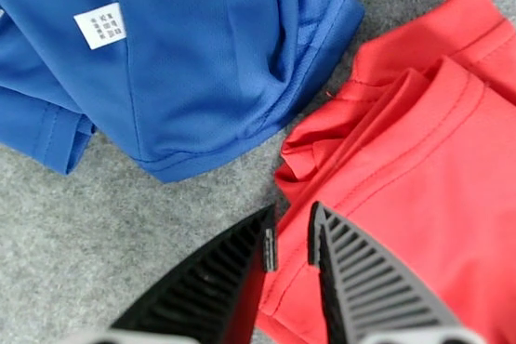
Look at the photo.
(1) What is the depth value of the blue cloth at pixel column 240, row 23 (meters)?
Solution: 0.161 m
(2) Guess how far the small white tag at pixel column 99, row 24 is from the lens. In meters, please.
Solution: 0.156 m
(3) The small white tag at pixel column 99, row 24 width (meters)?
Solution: 0.015 m
